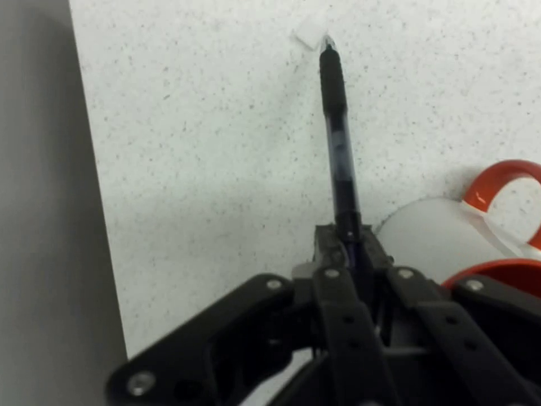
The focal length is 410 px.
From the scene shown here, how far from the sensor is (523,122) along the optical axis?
0.256 meters

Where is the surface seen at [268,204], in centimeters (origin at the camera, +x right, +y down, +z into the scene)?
(-0.1, 0.1, 27.9)

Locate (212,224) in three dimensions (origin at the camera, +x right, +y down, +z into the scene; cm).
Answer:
(-4.0, 1.5, 28.5)

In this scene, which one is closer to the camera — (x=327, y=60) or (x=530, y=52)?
(x=327, y=60)

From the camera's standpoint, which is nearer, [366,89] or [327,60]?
[327,60]

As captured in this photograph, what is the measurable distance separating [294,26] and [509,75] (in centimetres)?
13.2

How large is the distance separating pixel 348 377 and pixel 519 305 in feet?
0.201

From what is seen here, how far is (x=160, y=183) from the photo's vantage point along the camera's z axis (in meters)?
0.279

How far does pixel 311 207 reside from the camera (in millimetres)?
278

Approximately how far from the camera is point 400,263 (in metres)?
0.217

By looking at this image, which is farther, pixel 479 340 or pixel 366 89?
pixel 366 89

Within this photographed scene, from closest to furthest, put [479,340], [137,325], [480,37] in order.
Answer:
[479,340] → [480,37] → [137,325]

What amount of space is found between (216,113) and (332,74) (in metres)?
0.092

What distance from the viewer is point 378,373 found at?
0.259 ft

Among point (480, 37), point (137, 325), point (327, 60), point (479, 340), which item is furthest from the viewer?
point (137, 325)

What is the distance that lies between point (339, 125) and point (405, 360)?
0.392ft

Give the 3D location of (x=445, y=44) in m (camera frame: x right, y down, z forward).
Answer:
(0.104, -0.094, 0.247)

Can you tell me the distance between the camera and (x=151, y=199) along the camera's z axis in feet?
0.928

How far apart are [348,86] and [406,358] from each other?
19.5 centimetres

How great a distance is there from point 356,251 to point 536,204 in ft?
0.579

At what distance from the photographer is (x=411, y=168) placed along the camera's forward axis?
0.876ft

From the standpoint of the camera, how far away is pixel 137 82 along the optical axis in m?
0.263

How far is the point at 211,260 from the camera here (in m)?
0.293
